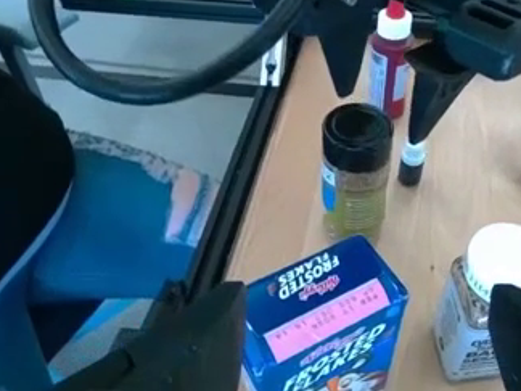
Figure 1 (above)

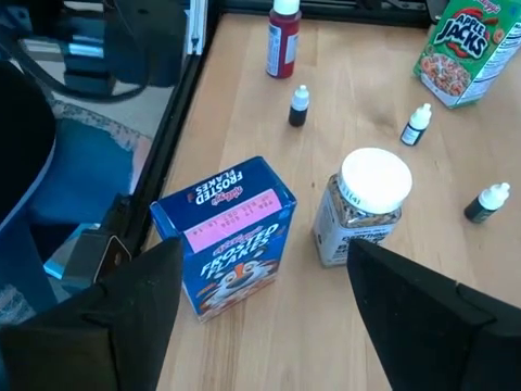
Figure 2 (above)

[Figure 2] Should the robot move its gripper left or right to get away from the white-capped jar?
left
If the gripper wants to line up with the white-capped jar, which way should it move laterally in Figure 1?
right
